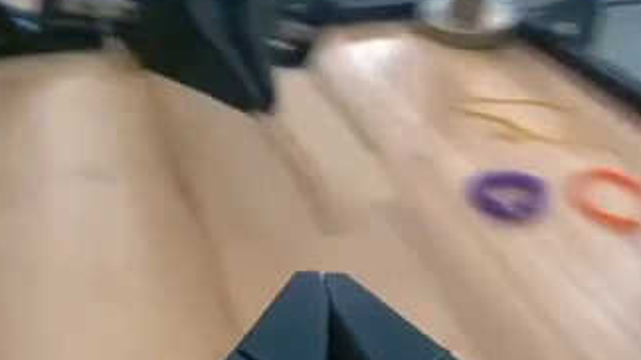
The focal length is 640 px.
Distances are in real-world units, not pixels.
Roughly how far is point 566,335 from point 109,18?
11.70 inches

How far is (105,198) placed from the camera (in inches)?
16.67

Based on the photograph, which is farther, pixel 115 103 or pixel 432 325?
pixel 115 103

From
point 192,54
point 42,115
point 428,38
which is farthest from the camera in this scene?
point 428,38

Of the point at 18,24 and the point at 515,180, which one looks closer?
the point at 515,180

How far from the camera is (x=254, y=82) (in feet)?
1.092

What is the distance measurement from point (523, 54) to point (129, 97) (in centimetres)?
39.4

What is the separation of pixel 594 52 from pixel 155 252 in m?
0.476

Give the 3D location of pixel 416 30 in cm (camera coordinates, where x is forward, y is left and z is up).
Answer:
(70.6, -10.2, 16.2)

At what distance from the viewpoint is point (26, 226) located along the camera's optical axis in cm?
39.4

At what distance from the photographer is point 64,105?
0.526 metres

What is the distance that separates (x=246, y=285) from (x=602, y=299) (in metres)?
0.204

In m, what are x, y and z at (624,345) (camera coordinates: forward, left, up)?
(0.349, -0.160, -0.088)

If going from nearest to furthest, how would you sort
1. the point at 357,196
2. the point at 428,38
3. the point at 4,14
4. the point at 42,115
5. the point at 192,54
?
the point at 192,54
the point at 357,196
the point at 42,115
the point at 4,14
the point at 428,38

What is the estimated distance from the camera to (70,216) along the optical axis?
40.7 cm

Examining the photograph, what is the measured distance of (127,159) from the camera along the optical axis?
46.6 centimetres

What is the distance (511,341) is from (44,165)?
0.334m

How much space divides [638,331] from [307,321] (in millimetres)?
330

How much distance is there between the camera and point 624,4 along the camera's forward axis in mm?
3427

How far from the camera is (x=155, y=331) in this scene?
0.332m

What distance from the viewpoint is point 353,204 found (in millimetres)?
437

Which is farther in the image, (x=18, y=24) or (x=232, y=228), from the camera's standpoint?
(x=18, y=24)

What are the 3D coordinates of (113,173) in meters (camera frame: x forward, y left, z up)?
(0.450, 0.149, 0.005)
